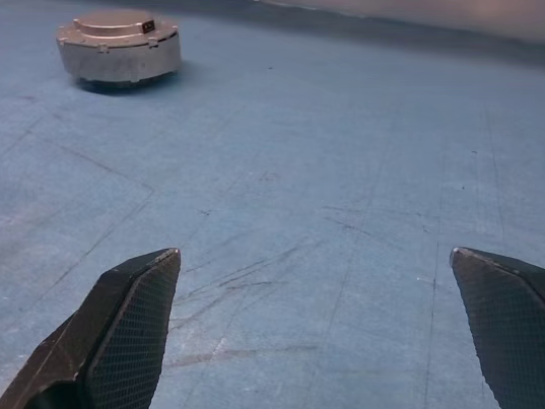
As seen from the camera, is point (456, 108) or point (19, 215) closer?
point (19, 215)

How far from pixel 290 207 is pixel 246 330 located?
0.080m

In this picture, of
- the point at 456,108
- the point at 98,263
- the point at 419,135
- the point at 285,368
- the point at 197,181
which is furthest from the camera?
the point at 456,108

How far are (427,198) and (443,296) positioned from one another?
74 millimetres

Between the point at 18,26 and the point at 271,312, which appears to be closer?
the point at 271,312

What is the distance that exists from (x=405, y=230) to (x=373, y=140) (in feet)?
0.313

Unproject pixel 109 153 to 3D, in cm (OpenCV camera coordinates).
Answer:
(-10.2, -3.2, 25.1)

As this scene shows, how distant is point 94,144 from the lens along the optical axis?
25.9 centimetres

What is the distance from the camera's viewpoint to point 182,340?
0.489ft

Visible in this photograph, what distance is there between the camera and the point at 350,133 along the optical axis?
0.950 feet

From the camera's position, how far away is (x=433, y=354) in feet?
0.492

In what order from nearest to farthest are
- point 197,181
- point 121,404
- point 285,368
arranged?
point 121,404
point 285,368
point 197,181

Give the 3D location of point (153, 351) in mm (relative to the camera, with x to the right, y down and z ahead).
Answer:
(-25, 31, 85)

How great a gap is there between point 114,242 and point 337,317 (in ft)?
0.355

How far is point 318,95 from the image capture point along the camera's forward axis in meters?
0.340

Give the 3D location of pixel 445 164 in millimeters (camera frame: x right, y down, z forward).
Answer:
(111, -26, 262)

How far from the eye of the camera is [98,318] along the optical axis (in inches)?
2.68

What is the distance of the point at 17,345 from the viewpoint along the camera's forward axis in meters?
0.144

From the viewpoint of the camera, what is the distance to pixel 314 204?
0.721 feet

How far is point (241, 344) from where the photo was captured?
14.9 cm

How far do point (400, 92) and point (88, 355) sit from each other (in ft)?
1.136

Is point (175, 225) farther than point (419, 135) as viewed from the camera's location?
No

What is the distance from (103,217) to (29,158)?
0.262 ft
